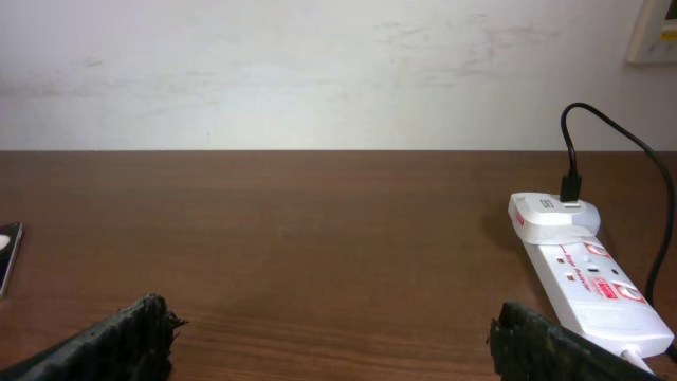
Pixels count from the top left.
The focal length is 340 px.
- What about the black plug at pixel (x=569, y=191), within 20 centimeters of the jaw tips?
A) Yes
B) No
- B) No
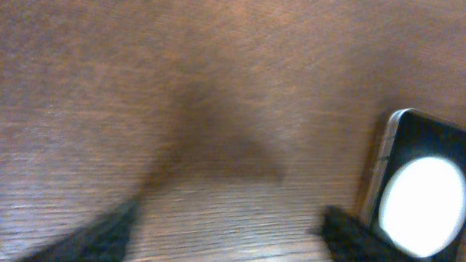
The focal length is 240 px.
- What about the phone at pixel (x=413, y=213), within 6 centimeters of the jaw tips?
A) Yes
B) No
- B) No
